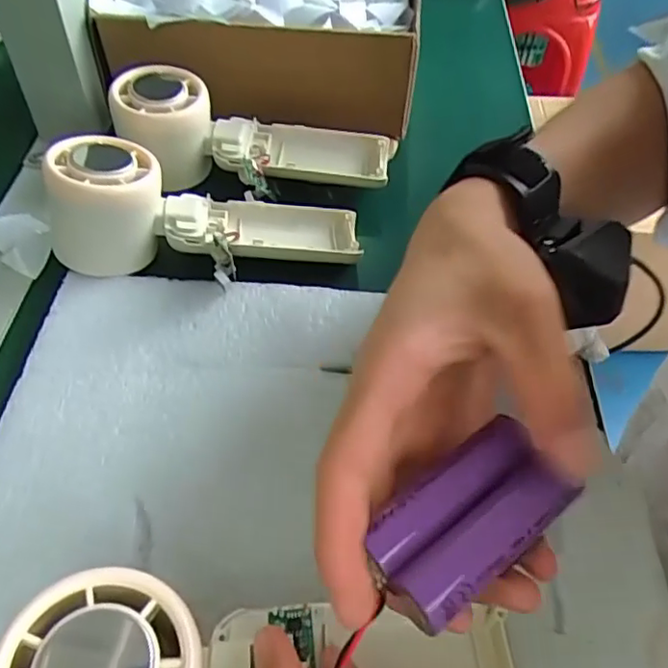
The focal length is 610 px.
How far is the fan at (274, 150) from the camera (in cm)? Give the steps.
Edges: (109, 90), (387, 184)
Real span: about 18.1 cm
Span in pixels = sqrt((387 - 109)^2 + (184 - 90)^2) = 293 px
Distance from the camera = focal length * real span / span in pixels = 610 * 18.1 / 293 = 37.7 cm
